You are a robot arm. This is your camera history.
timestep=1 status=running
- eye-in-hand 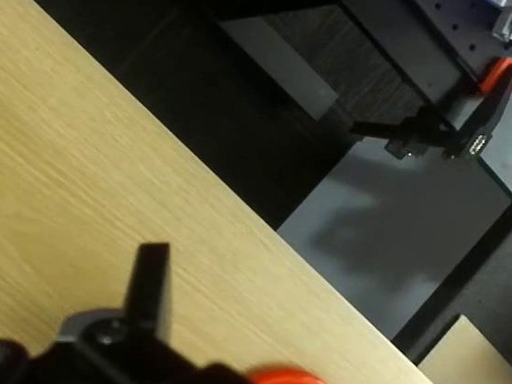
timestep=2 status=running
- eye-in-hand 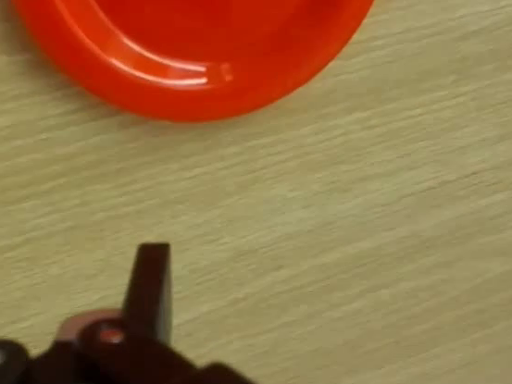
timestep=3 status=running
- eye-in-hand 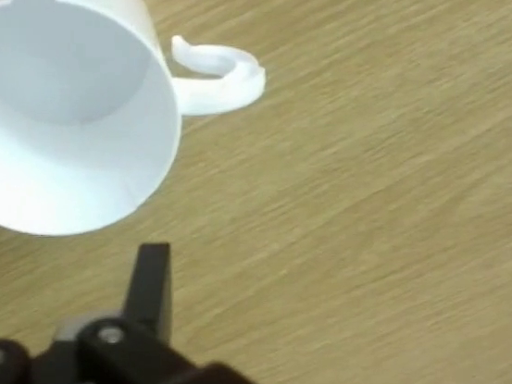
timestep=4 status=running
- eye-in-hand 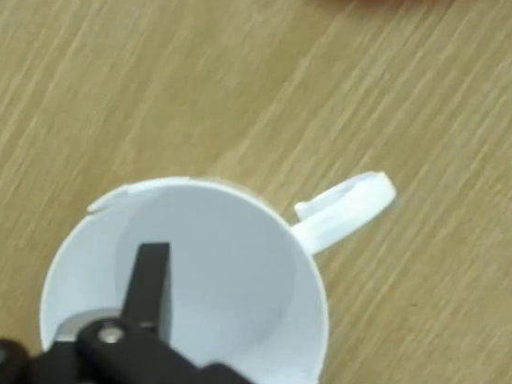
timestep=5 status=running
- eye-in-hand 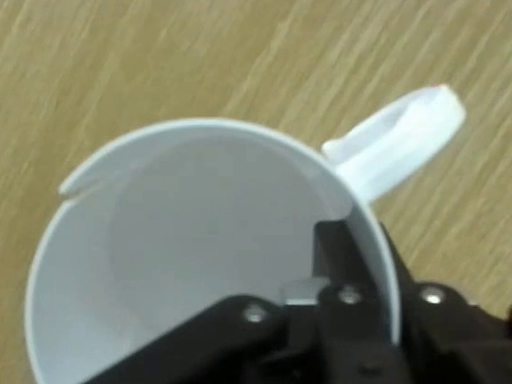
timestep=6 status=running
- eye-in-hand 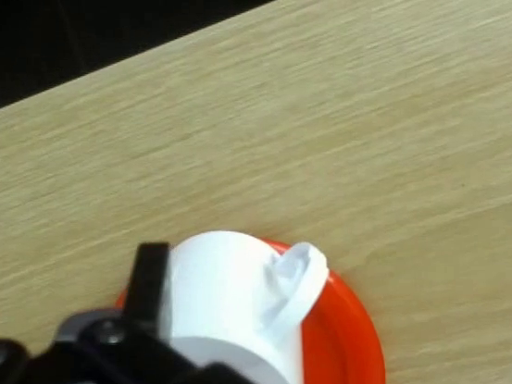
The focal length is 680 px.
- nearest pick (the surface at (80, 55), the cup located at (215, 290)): the cup located at (215, 290)
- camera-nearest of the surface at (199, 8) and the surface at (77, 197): the surface at (77, 197)
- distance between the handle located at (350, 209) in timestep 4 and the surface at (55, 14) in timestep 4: 0.5 ft
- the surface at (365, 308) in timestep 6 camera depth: 1.0 ft
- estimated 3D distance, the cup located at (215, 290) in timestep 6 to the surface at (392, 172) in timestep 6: 0.4 ft
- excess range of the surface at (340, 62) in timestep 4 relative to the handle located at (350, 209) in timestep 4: 0.2 ft
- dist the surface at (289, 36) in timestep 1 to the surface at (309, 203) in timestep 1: 1.1 ft
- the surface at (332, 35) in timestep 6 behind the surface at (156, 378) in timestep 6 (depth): 0.6 ft
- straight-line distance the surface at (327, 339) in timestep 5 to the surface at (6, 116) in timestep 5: 0.5 ft
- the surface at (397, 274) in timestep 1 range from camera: 3.4 ft
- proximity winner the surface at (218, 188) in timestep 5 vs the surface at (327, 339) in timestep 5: the surface at (327, 339) in timestep 5
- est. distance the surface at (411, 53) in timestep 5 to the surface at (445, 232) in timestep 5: 0.2 ft
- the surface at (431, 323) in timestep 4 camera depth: 0.8 ft
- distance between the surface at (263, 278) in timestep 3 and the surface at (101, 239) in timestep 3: 0.3 ft
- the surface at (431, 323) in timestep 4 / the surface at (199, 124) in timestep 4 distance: 0.4 ft
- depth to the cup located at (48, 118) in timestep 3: 0.8 ft
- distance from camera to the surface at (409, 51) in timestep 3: 0.9 ft
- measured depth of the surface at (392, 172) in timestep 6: 1.0 ft
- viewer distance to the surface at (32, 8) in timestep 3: 0.6 ft
